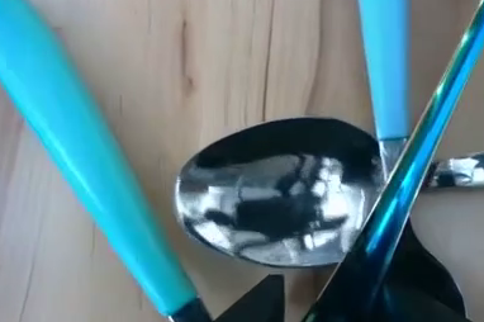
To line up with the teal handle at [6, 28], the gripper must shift left.
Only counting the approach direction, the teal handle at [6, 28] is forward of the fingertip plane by 0.7 cm.
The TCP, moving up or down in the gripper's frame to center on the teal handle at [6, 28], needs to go 6.5 cm up.
